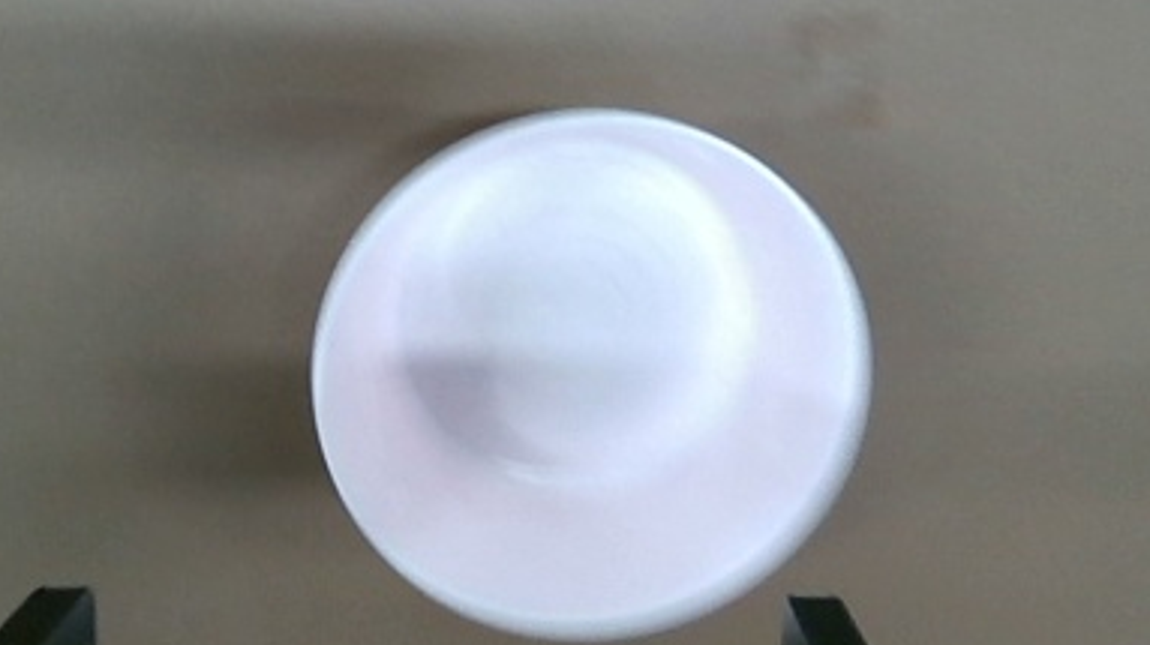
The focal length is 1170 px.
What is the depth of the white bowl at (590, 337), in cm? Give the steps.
Physical size ≈ 12.5 cm
Edge pixels: (591, 112), (591, 637)
Apparent size = 637 - 112 = 525 px
Distance from the camera = focal length × physical size / apparent size = 1170 × 12.5 / 525 = 27.9 cm
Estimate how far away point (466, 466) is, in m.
0.299
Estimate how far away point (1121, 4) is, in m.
0.295
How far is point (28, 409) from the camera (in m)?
0.296
